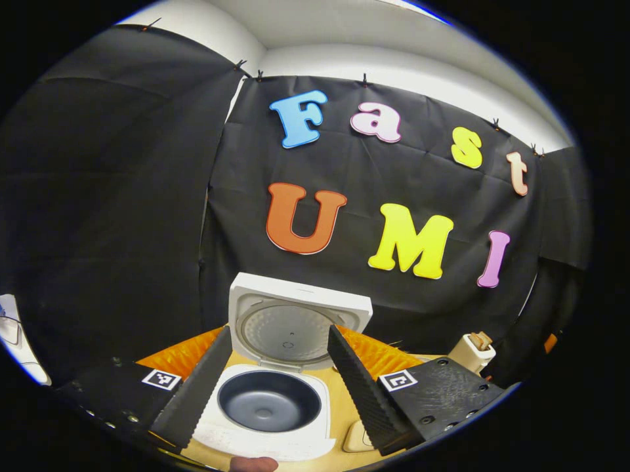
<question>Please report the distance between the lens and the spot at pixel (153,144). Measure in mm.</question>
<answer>The camera sees the spot at pixel (153,144) at a depth of 489 millimetres.</answer>
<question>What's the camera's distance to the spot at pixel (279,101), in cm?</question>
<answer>The spot at pixel (279,101) sits 76.7 centimetres from the camera.</answer>
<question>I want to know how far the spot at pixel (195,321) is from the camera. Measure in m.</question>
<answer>Measured from the camera, the spot at pixel (195,321) is 0.828 metres away.</answer>
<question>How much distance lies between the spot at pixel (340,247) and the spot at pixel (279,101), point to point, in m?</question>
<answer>A straight line from the spot at pixel (340,247) to the spot at pixel (279,101) would be 0.788 metres long.</answer>
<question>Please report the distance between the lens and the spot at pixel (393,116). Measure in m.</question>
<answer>The distance between the lens and the spot at pixel (393,116) is 0.732 metres.</answer>
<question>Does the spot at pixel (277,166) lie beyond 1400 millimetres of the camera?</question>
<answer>nope</answer>
